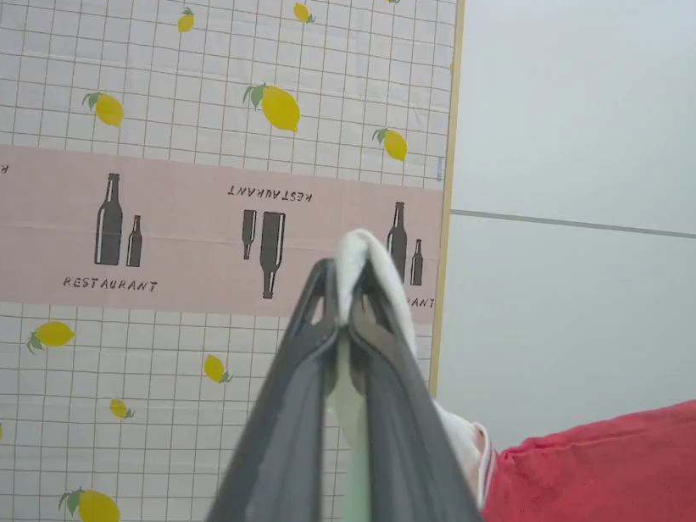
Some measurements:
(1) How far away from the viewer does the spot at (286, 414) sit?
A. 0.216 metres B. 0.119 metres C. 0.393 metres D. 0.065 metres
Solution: D.
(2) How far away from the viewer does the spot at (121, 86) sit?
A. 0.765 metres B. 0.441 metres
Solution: A.
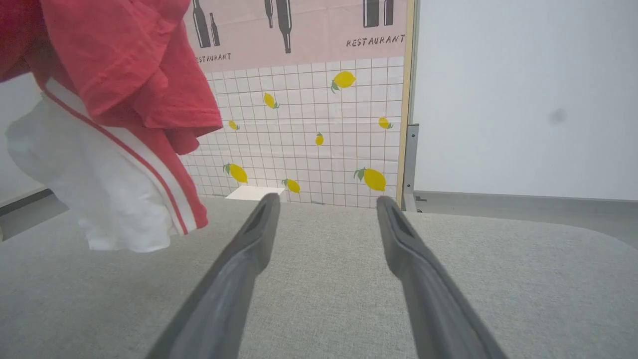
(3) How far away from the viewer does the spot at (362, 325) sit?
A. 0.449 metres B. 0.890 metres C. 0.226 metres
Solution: C.
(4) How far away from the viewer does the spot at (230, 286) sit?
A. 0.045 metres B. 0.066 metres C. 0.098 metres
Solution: B.
